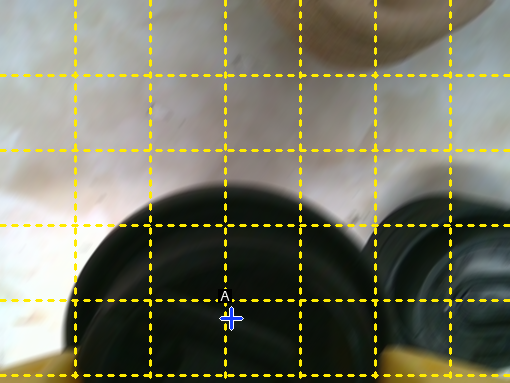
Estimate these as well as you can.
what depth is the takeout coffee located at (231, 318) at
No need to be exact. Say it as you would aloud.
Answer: eight centimetres
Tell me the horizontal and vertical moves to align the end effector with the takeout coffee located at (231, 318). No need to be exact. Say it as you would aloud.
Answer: left by zero centimetres, up by two centimetres
